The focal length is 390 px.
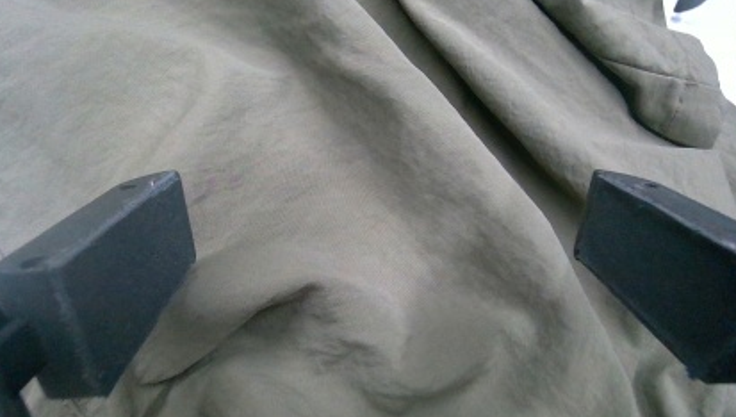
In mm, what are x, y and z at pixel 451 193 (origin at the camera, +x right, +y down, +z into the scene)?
(23, -4, 108)

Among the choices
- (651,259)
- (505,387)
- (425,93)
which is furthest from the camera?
(425,93)

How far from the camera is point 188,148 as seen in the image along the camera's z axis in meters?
0.101

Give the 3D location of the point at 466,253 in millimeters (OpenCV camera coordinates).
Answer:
(26, 12, 103)

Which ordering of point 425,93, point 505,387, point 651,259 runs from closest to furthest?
1. point 651,259
2. point 505,387
3. point 425,93

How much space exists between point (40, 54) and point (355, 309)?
0.118 m

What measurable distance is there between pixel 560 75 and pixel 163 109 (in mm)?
169

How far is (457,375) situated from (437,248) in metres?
0.032

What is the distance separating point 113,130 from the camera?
0.363 feet

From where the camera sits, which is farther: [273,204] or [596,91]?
[596,91]

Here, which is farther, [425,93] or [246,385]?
[425,93]

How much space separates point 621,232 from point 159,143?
0.110 m

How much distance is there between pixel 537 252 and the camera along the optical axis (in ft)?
0.318

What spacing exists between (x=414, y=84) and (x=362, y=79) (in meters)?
0.017

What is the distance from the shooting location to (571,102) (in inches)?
6.95

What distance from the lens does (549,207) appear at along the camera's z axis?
0.460ft

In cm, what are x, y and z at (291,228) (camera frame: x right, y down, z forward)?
(-2.1, 0.6, 10.4)

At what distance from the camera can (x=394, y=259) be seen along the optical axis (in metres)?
0.107

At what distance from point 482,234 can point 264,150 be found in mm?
70

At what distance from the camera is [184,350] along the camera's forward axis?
84mm

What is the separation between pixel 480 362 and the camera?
94mm

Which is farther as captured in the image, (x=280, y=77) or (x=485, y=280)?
(x=280, y=77)

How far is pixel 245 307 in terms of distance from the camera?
85mm
